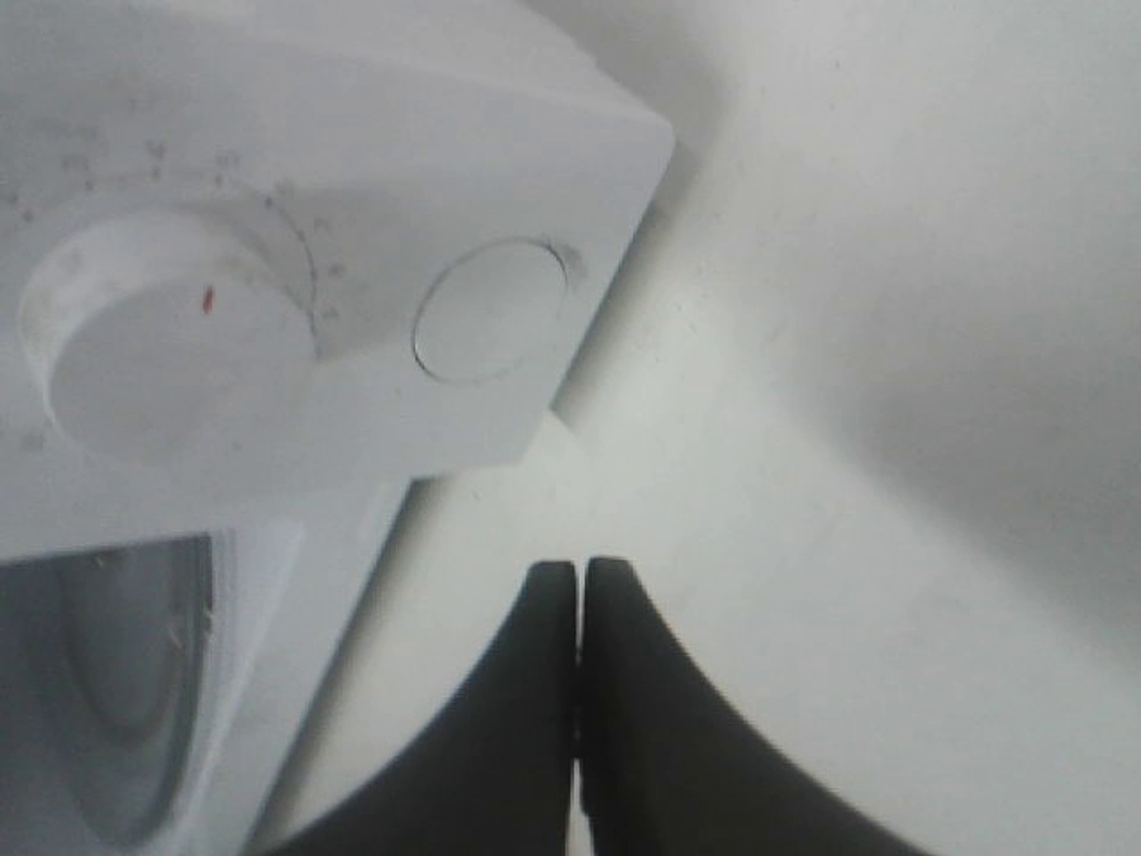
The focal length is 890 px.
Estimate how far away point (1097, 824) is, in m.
0.140
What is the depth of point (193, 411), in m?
0.131
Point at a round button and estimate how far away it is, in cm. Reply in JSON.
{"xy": [492, 307], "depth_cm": 17.5}
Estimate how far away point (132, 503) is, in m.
0.158
